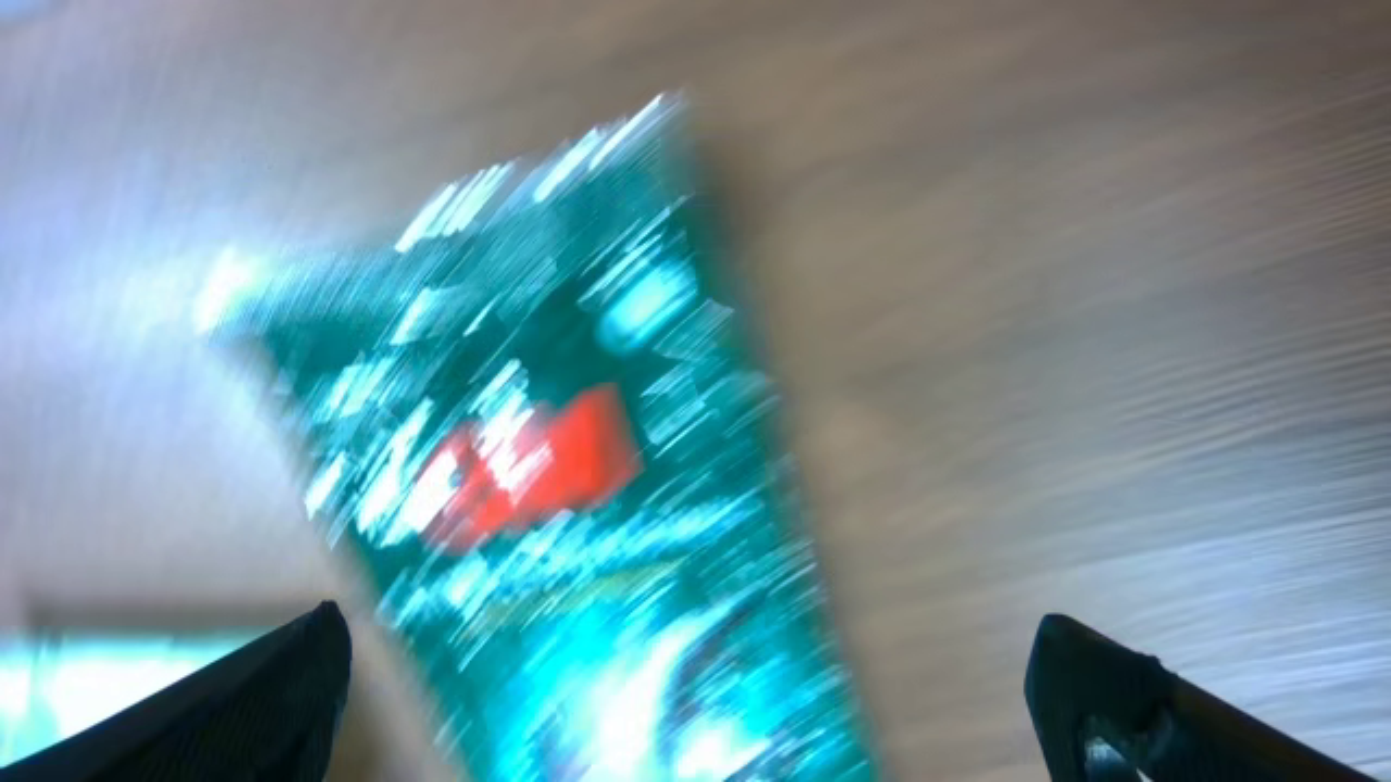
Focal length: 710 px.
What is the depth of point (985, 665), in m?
0.23
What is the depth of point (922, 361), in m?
0.21
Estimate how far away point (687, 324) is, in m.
0.20
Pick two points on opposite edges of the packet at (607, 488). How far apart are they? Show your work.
Actual span ≈ 13.1 cm
Edges: (366, 566), (767, 437)
Span in pixels = √((767 − 366)² + (566 − 437)²) = 421 px
